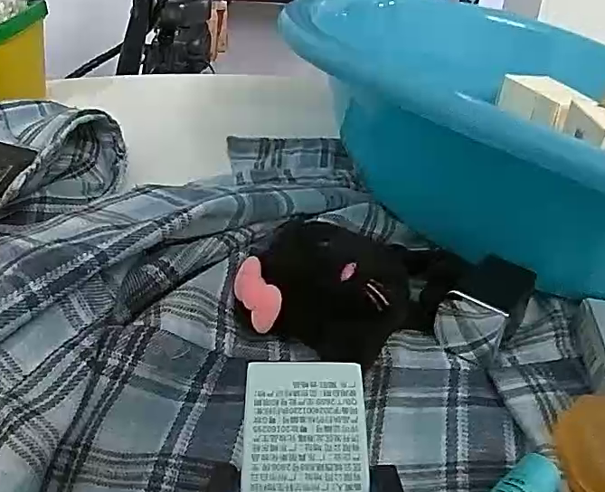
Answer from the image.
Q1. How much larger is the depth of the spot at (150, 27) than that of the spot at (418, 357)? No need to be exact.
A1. 24 inches

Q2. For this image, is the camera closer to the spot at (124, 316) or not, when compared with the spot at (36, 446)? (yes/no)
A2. no

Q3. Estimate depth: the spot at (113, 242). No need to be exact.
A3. 8 inches

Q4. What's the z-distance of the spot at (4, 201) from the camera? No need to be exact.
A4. 10 inches

